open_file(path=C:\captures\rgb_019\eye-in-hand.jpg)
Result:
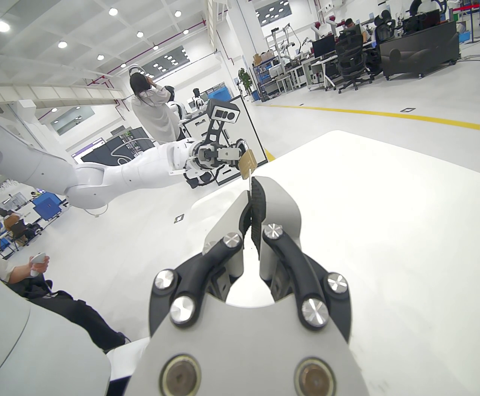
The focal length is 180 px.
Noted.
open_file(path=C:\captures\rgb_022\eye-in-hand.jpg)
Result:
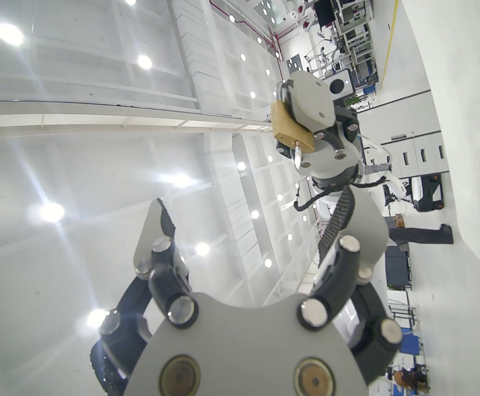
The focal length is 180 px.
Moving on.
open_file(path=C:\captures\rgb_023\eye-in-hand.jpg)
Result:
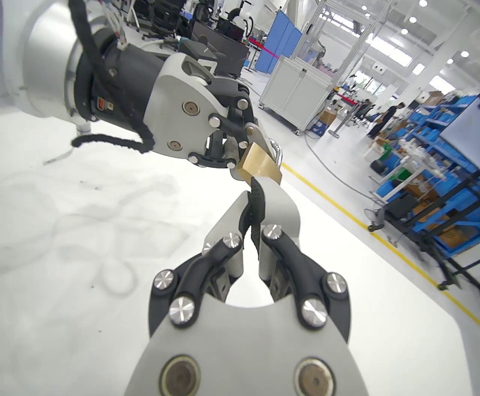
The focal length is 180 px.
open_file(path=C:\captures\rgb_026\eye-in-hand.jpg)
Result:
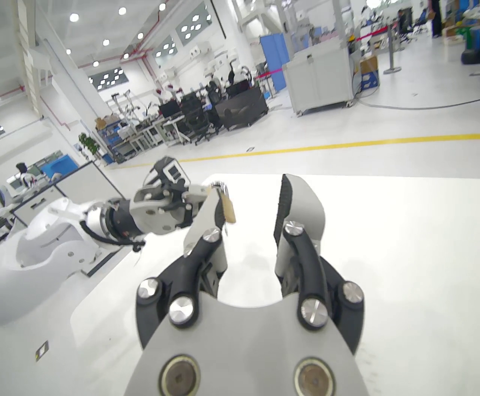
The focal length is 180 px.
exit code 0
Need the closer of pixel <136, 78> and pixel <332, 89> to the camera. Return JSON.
{"value": "pixel <332, 89>"}
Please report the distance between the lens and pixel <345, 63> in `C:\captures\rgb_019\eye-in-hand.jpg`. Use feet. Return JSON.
{"value_ft": 12.0}
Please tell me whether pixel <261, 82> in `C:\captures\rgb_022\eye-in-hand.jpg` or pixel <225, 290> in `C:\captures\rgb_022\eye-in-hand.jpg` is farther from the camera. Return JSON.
{"value": "pixel <261, 82> in `C:\\captures\\rgb_022\\eye-in-hand.jpg`"}
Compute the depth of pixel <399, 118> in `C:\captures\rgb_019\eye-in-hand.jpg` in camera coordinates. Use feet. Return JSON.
{"value_ft": 6.2}
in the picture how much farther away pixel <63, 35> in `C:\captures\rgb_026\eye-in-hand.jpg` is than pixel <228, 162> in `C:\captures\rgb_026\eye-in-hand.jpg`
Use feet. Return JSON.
{"value_ft": 2.9}
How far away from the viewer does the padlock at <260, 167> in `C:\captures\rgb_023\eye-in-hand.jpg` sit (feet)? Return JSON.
{"value_ft": 0.5}
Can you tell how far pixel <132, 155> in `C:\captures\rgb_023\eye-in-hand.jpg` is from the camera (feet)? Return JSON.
{"value_ft": 1.1}
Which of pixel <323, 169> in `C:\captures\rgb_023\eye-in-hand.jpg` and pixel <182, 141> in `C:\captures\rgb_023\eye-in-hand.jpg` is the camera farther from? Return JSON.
{"value": "pixel <323, 169> in `C:\\captures\\rgb_023\\eye-in-hand.jpg`"}
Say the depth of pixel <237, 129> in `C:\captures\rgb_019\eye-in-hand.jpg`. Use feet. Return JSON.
{"value_ft": 6.6}
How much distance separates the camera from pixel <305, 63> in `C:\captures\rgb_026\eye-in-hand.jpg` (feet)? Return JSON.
{"value_ft": 8.6}
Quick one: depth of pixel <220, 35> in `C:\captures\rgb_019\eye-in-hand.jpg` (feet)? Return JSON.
{"value_ft": 18.2}
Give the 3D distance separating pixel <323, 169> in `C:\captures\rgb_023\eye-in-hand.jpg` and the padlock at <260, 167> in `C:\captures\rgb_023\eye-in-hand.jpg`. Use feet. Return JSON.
{"value_ft": 8.3}
